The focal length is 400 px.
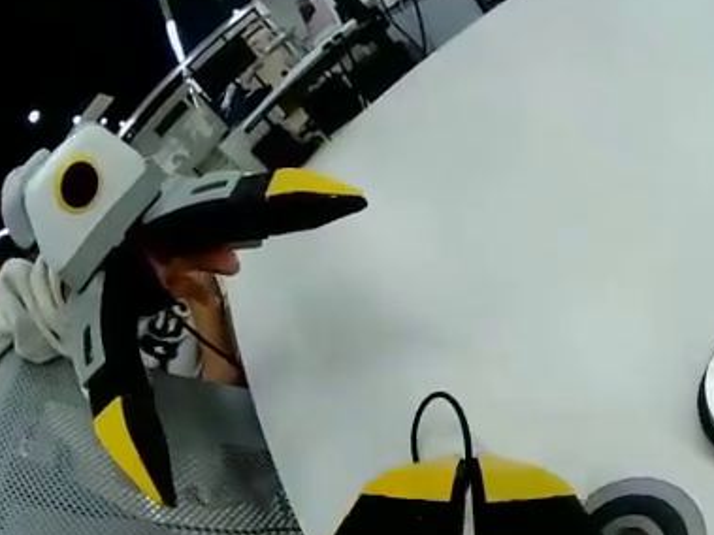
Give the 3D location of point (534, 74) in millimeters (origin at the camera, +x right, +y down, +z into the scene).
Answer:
(148, -175, 300)

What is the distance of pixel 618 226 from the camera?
148 mm

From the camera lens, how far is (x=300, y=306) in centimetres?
30.4

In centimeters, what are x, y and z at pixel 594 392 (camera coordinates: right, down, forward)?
(7.9, 4.4, 11.5)

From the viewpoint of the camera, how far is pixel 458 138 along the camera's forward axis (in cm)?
30.6

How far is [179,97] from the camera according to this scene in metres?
4.80

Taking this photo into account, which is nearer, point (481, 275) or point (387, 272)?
point (481, 275)

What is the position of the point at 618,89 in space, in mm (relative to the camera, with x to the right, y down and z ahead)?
(169, -124, 207)

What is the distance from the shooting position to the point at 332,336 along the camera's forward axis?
9.80 inches

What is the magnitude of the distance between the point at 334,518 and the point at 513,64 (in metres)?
0.41

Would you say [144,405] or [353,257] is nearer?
[144,405]

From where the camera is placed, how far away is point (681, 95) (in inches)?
6.44

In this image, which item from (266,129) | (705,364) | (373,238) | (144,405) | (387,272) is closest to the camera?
(705,364)

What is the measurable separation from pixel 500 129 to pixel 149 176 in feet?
0.79

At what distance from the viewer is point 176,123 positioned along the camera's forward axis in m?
4.88

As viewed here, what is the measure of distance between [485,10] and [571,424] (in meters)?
2.13

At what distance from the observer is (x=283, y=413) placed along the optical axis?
0.23m

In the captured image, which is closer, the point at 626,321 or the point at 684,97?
the point at 626,321

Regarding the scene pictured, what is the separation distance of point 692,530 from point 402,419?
0.13m

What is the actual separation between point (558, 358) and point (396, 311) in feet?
0.33

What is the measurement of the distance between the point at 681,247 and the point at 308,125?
139.94 inches

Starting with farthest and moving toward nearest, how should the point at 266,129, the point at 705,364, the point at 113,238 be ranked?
the point at 266,129, the point at 113,238, the point at 705,364

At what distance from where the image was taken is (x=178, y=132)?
4907mm
